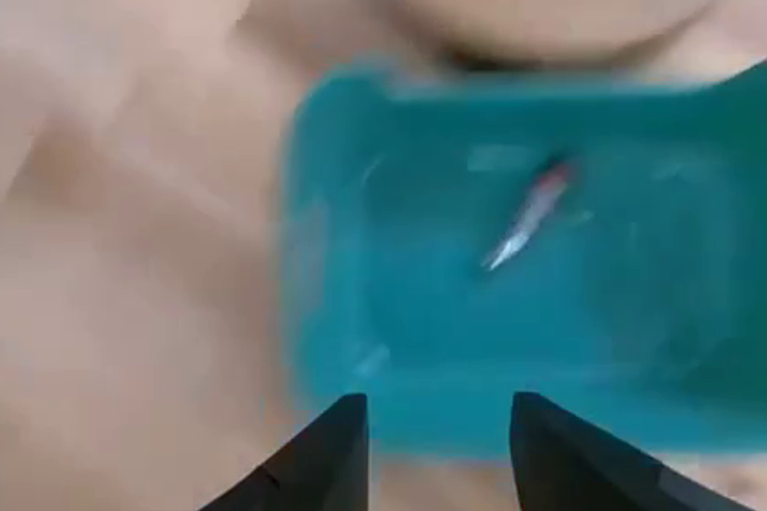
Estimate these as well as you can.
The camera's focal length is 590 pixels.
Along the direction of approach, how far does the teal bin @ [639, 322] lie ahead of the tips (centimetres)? The forward offset of the teal bin @ [639, 322] from the gripper's fingertips along the gripper's pointing direction is 9.5 cm.
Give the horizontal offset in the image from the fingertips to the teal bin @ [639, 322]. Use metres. Centering the tool tip on the teal bin @ [639, 322] calls for a sideways translation of 0.075 m right.
